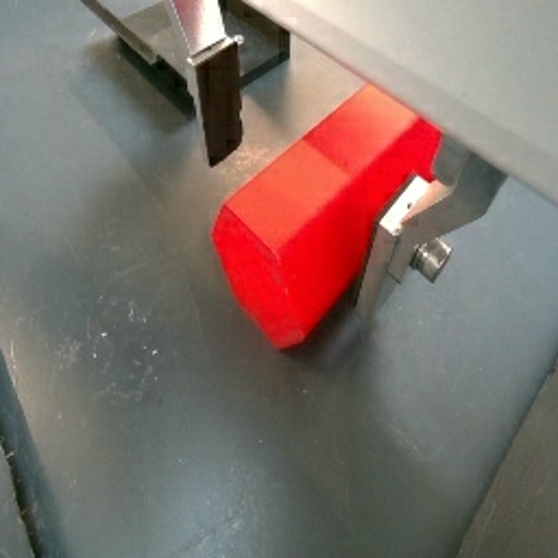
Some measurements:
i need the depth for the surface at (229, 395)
131 mm
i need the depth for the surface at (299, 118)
214 mm
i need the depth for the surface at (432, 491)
114 mm
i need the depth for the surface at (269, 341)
142 mm
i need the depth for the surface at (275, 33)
243 mm
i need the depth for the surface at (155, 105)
224 mm
